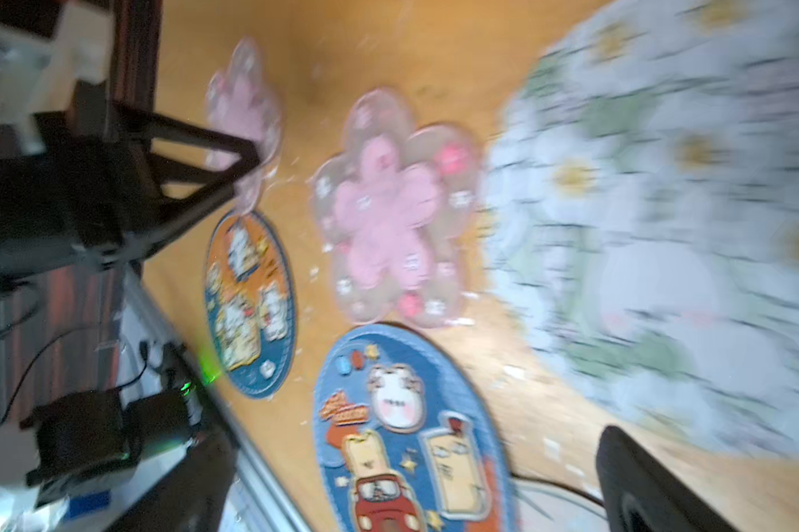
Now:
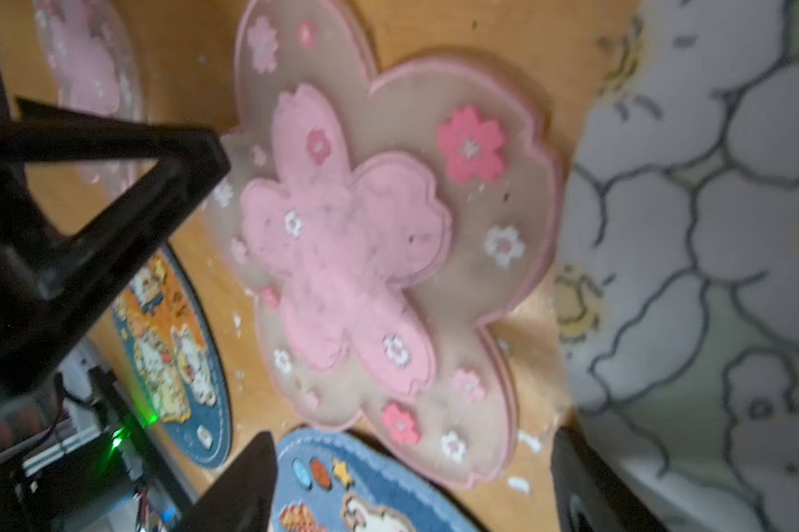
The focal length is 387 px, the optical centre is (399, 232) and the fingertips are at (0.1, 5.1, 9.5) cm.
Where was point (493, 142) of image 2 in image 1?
[459, 157]
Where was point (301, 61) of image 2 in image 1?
[381, 124]
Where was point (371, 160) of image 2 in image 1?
[409, 167]
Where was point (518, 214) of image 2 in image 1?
[467, 185]
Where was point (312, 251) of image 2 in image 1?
[373, 215]
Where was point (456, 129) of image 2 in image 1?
[446, 153]
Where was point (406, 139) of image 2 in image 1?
[425, 157]
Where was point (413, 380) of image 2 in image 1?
[419, 276]
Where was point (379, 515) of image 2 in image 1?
[393, 372]
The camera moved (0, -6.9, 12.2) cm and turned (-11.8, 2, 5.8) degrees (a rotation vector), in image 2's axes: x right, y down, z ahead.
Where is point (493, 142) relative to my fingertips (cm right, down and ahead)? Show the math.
In image 1: (459, 157)
Lens distortion: small
With the camera's turn undone = (459, 157) rotated by (11.8, -2, -5.8) degrees = (436, 65)
Disparity in y = 65 - 142 = -77 px
Pixels from centre = 65 - 232 = -167 px
Depth = (focal length × move down - pixels from centre × move ahead) / disparity = (387 × (-6.9) - (-167) × 12.2) / (-77) = (-2670.3 - (-2037.4)) / (-77) = -632.9 / (-77) = 8.2 cm
Right of the camera = (x - centre x) × depth / focal length = (493 - 399) × 8.2 / 387 = 2.0 cm
Down from the camera = (y - centre y) × depth / focal length = (142 - 232) × 8.2 / 387 = -1.9 cm
From the fingertips = (right, down, depth) - fingertips = (2.0, -1.9, 8.2) - (0.1, 5.1, 9.5) = (1.9, -7.0, -1.3) cm
Would closing now pinch that exact spot? no
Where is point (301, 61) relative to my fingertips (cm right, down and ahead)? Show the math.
In image 1: (381, 124)
Lens distortion: small
With the camera's turn undone = (381, 124) rotated by (11.8, -2, -5.8) degrees = (349, 35)
Disparity in x = 349 - 301 = 48 px
Pixels from centre = 349 - 399 = -50 px
Depth = (focal length × move right - pixels from centre × move ahead) / disparity = (387 × 0 - (-50) × 12.2) / 48 = (0 - (-610)) / 48 = 610 / 48 = 12.7 cm
Right of the camera ≈ -3.2 cm
Down from the camera ≈ -5.3 cm
From the fingertips = (right, down, depth) - fingertips = (-3.2, -5.3, 12.7) - (0.1, 5.1, 9.5) = (-3.3, -10.4, 3.2) cm
Would closing now pinch that exact spot? no
